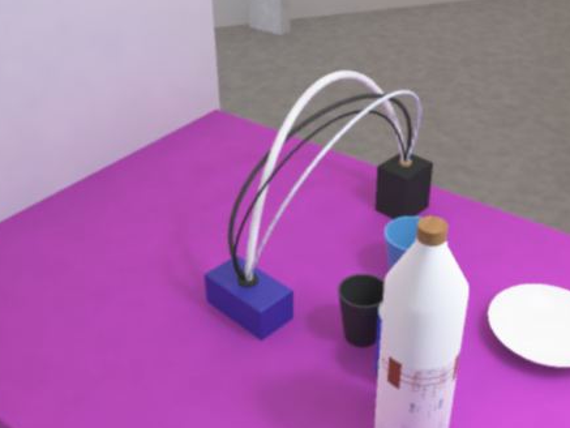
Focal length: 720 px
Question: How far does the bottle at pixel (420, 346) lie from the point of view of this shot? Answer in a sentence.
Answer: From the viewpoint of this photo, the bottle at pixel (420, 346) is 75.2 cm away.

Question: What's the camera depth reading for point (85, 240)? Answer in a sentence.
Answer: In this image, the depth of point (85, 240) is roughly 123.7 cm.

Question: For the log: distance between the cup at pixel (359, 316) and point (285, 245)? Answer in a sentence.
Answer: In the real scene, the cup at pixel (359, 316) and point (285, 245) are separated by 27.3 cm, point to point.

